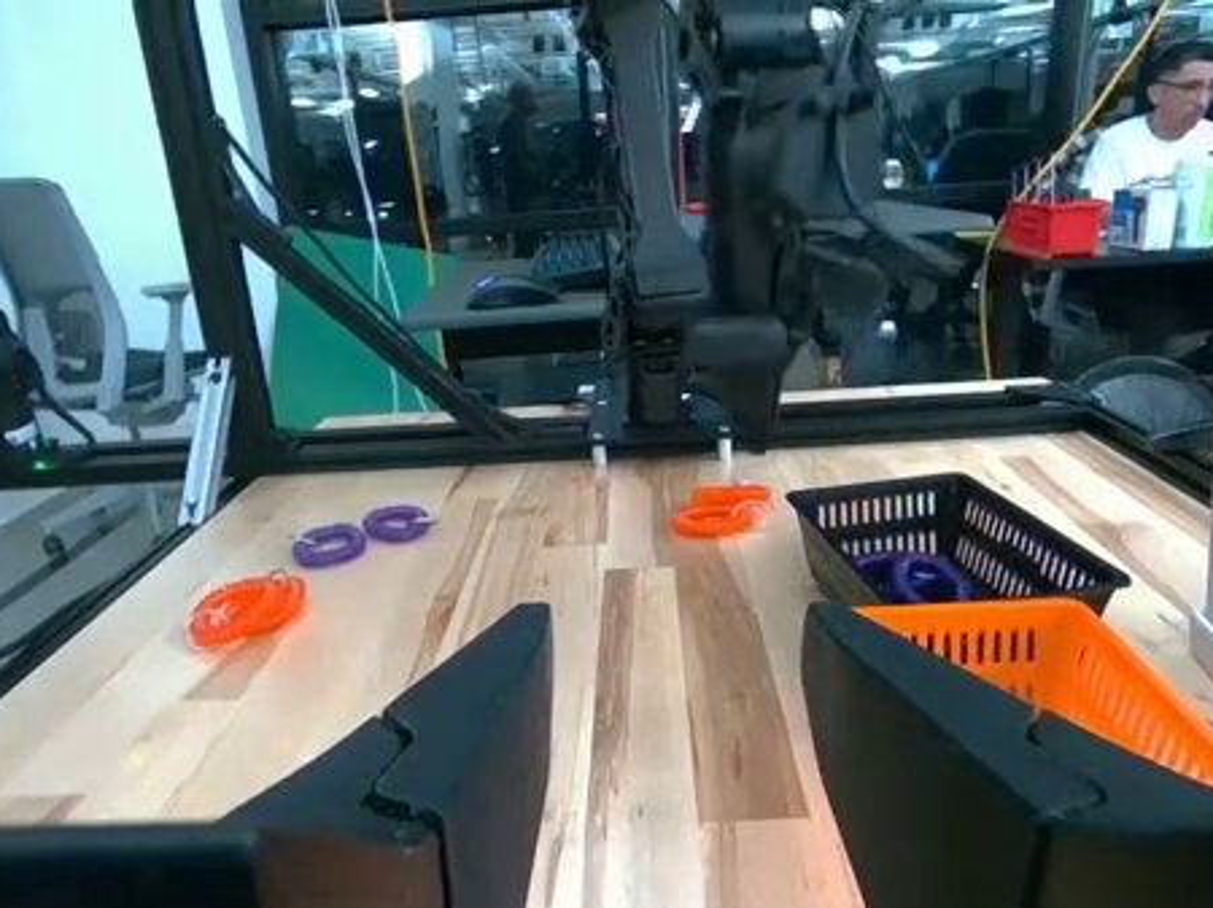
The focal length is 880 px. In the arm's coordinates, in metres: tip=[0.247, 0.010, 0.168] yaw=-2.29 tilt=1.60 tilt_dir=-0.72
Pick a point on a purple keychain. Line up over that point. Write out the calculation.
Purple keychain: at (917, 575)
Going straight down, the gripper lands: below the picture
Offset right in the picture ≈ 0.149 m
Offset up in the picture ≈ 0.337 m
Picture right, in the arm's axes = (cos(yaw), sin(yaw)) = (cos(-2.29), sin(-2.29)) = (-0.659, -0.752)
Picture up, in the arm's axes = (-sin(yaw), cos(yaw)) = (0.752, -0.659)
Move = offset right × picture right + offset up × picture up = 0.149 × (-0.659, -0.752) + 0.337 × (0.752, -0.659) = (0.155, -0.334) m
New position = tip + move = (0.247, 0.010) + (0.155, -0.334) = (0.402, -0.324) m
Length of the move = √(0.155² + (-0.334)²) = 0.368 m
Lined up before the move (within 0.02 m)? 0.368 ≥ 0.02, so no
